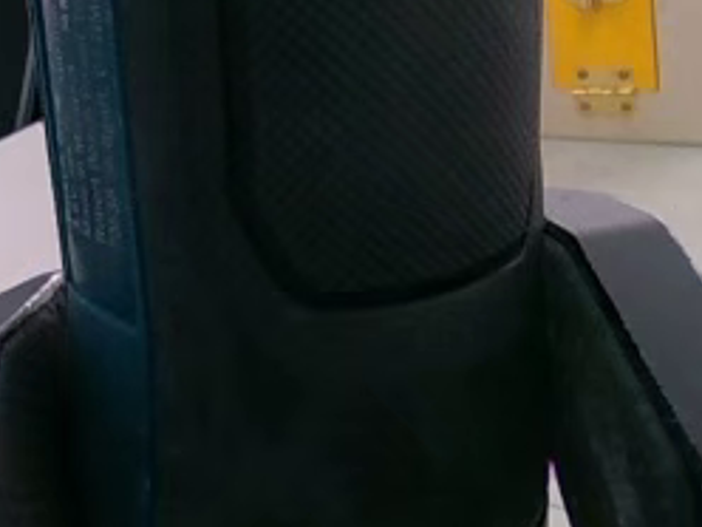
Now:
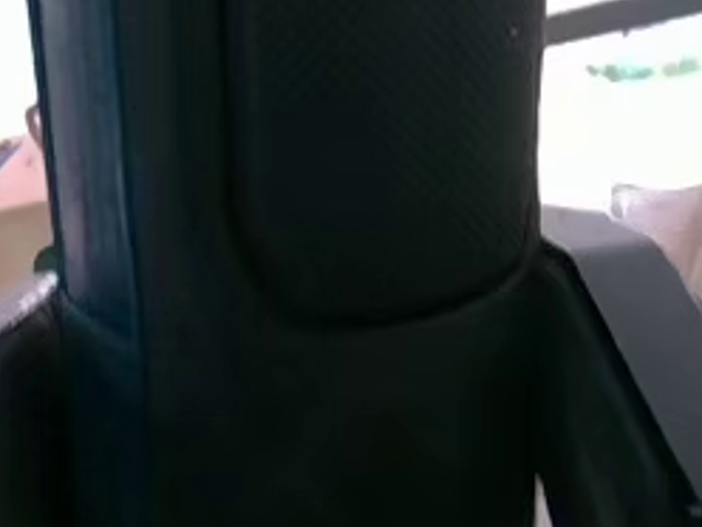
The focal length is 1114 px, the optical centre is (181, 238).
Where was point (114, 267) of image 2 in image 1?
on the gripper
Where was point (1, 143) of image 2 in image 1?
out of view
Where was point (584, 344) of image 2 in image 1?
on the gripper
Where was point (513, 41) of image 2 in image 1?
on the gripper
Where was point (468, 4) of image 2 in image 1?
on the gripper
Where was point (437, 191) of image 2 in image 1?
on the gripper
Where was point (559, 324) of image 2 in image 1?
on the gripper
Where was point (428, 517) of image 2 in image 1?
on the gripper
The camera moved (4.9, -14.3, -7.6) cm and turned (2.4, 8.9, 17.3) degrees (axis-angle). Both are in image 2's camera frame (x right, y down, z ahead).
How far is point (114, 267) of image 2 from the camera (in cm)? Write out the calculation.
Match in image 1: it moves with the camera, so can't triangulate
Depth: about 7.4 cm
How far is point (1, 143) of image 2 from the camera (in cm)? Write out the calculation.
Match in image 1: out of view, so can't triangulate
Depth: about 88.1 cm
